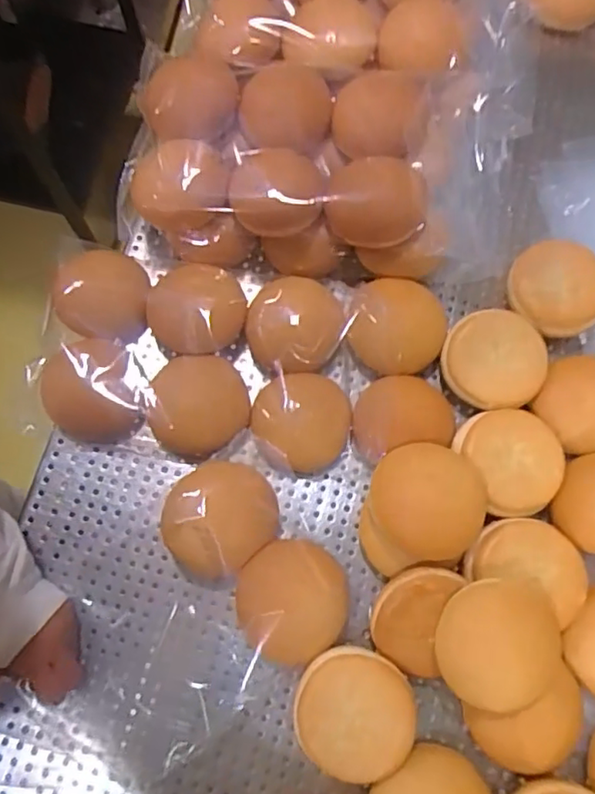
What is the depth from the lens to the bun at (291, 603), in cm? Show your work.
Edges: (291, 539), (291, 667)
Real size across the line of sight ~ 11.3 cm
Apparent size = 667 - 539 = 128 px
Focal length ~ 590 px
Distance = focal length * real size / apparent size = 590 * 11.3 / 128 = 52.1 cm
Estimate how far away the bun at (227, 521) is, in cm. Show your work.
Edges: (174, 560), (264, 476)
Real size across the line of sight ~ 11.1 cm
Apparent size = sqrt((264 - 174)**2 + (560 - 476)**2) = 123 px
Distance = focal length * real size / apparent size = 590 * 11.1 / 123 = 53.2 cm
